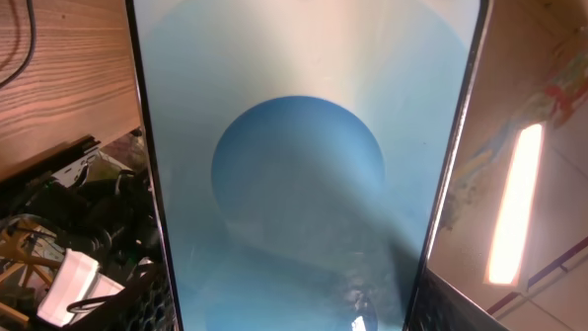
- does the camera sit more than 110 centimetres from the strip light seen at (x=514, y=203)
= Yes.
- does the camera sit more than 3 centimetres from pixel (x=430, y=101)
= Yes.
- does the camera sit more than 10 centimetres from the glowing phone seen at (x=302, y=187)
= No.
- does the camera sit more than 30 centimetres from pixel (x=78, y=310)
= Yes.
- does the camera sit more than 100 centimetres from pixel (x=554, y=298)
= Yes.
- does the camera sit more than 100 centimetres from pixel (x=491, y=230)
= Yes.
